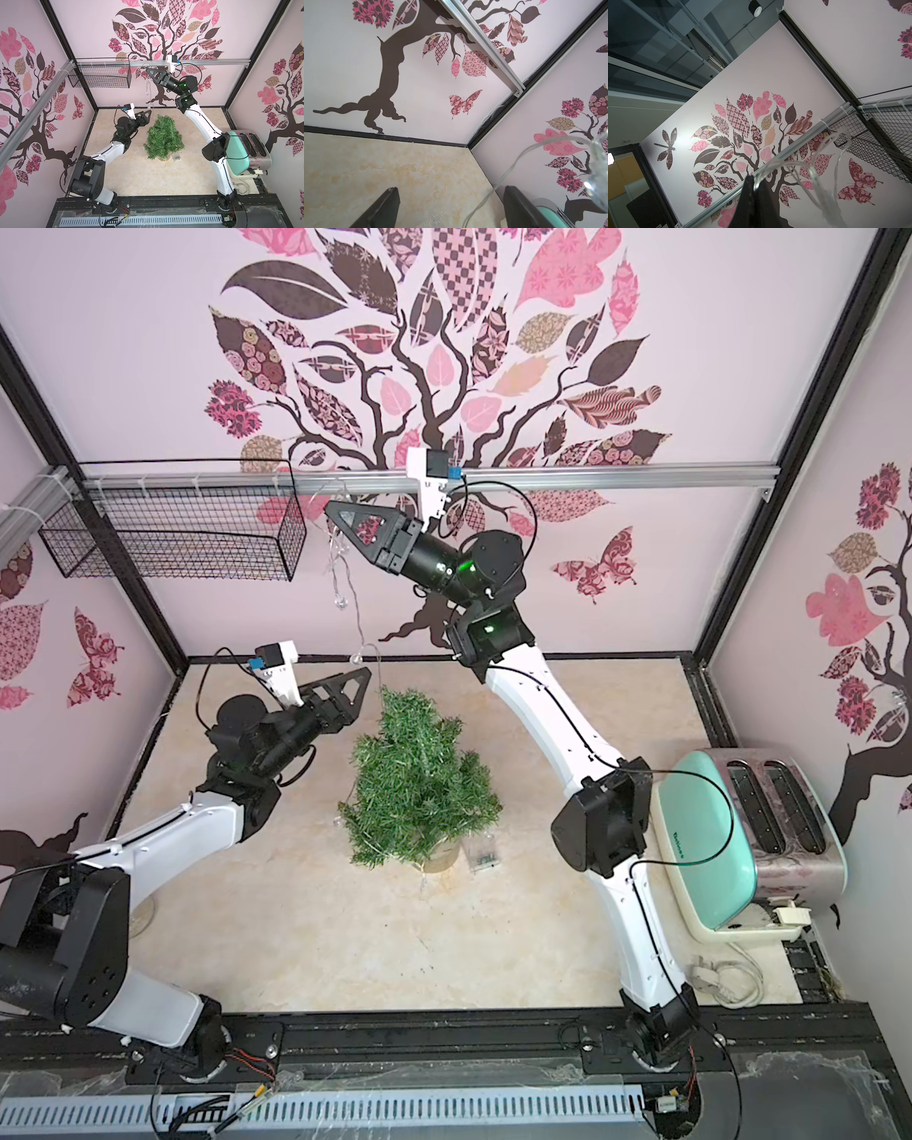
how much do i slide the jaws over and up or down so they're lined up on the star @ (432, 223)
1) left by 4.8 centimetres / down by 32.8 centimetres
2) left by 4.8 centimetres / up by 32.8 centimetres
3) right by 4.8 centimetres / up by 32.8 centimetres
4) right by 4.8 centimetres / down by 32.8 centimetres
1
Say the depth of the star @ (432, 223).
1) 38.5 centimetres
2) 14.6 centimetres
3) 23.7 centimetres
1
